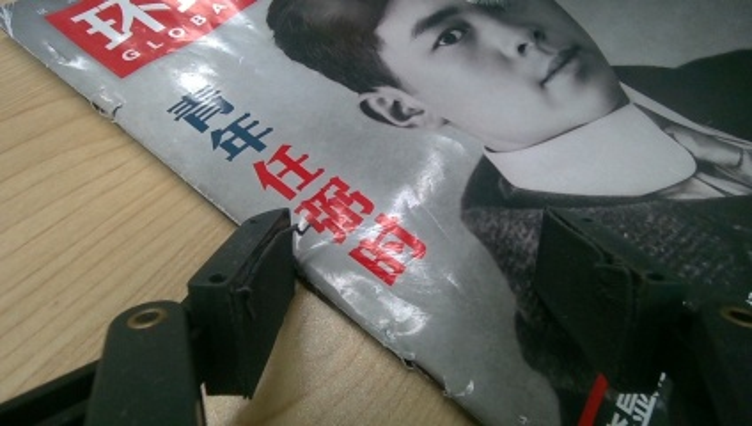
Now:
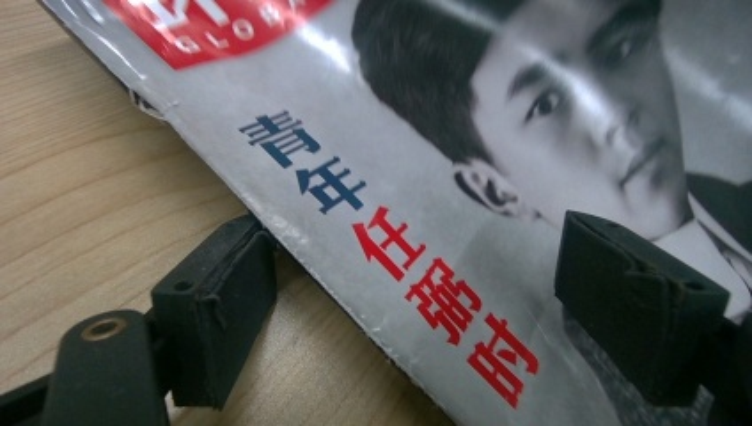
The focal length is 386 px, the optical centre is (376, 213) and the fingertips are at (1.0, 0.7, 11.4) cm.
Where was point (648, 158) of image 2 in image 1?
[567, 61]
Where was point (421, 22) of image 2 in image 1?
out of view
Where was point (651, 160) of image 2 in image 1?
[571, 61]
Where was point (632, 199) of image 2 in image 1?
[555, 94]
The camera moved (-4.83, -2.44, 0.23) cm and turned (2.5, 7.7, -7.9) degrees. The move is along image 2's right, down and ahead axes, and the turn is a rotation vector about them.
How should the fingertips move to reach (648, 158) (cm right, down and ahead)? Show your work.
In image 1: (567, 61)
Lens distortion: small
Without the rotation = (567, 61) rotated by (-2.5, -7.7, 7.9) degrees = (520, 110)
Disparity in x = 520 - 648 = -128 px
Pixels from centre = 520 - 376 = 144 px
Depth = (focal length * move right - pixels from centre * move ahead) / disparity = (386 * (-4.83) - 144 * 0.23) / (-128) = (-1864.38 - 33.12) / (-128) = -1897.5 / (-128) = 14.8 cm
Right of the camera = (x - centre x) * depth / focal length = (648 - 376) * 14.8 / 386 = 10.4 cm
Down from the camera = (y - centre y) * depth / focal length = (158 - 213) * 14.8 / 386 = -2.1 cm
From the fingertips = (right, down, depth) - fingertips = (10.4, -2.1, 14.8) - (1.0, 0.7, 11.4) = (9.4, -2.8, 3.4) cm
If I closed now, would that point be between the fingertips? no
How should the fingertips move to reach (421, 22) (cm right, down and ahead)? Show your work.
In image 1: out of view, so can't triangulate
Estimated depth: about 15.2 cm
Right of the camera = (x - centre x) * depth / focal length = (421 - 376) * 15.2 / 386 = 1.8 cm
Down from the camera = (y - centre y) * depth / focal length = (22 - 213) * 15.2 / 386 = -7.5 cm
From the fingertips = (right, down, depth) - fingertips = (1.8, -7.5, 15.2) - (1.0, 0.7, 11.4) = (0.8, -8.2, 3.8) cm
If I closed now, would that point be between the fingertips? no
